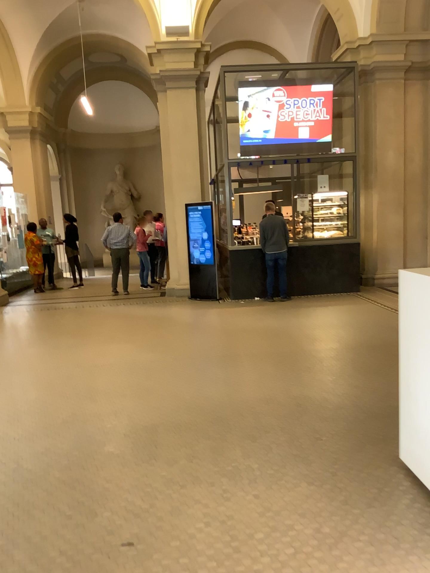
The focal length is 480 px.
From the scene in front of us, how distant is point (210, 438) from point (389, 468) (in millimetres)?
1144

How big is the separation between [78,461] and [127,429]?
0.48 meters

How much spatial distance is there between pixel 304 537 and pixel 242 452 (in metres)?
0.86

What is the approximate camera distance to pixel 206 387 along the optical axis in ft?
13.8

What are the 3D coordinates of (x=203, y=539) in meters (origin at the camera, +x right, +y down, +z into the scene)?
(-0.06, 1.19, 2.22)

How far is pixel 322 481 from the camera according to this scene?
8.72 feet

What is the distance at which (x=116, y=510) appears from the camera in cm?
248

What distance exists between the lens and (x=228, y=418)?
11.6 feet

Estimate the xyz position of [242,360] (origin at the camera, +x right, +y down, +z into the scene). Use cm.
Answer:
(27, 78, 491)

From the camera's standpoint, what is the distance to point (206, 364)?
4.83 metres

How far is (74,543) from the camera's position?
2242 millimetres

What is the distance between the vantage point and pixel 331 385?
13.5ft

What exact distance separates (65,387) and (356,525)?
294cm

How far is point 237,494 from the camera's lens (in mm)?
2572

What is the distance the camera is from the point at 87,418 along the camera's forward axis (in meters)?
3.66

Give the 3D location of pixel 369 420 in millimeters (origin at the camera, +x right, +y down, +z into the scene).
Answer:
(1092, 967, 3387)
